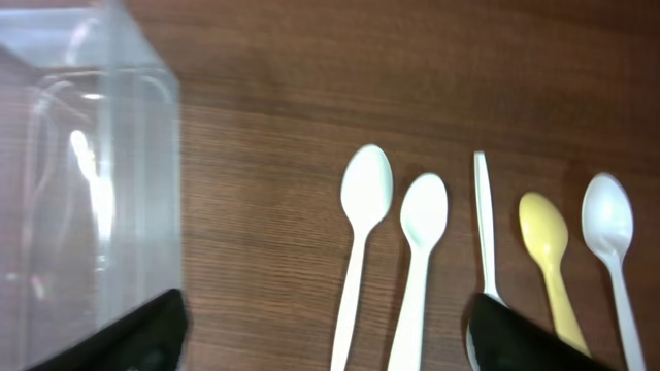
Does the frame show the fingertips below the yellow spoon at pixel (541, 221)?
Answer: yes
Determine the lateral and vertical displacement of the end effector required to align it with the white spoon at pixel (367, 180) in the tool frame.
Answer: 29 mm to the right; 30 mm down
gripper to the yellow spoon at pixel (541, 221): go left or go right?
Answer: right
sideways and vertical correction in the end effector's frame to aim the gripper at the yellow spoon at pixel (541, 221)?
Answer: 155 mm to the right; 53 mm down
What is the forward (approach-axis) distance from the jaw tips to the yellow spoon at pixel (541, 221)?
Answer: 137 mm
